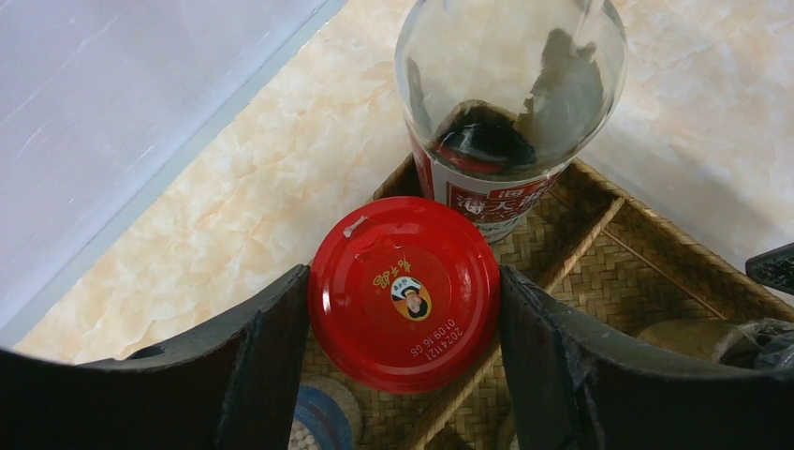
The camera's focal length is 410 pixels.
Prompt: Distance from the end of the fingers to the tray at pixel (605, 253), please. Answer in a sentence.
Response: The gap from the gripper tips to the tray is around 17.4 cm.

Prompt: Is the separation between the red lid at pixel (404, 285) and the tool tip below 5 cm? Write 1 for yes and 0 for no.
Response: 1

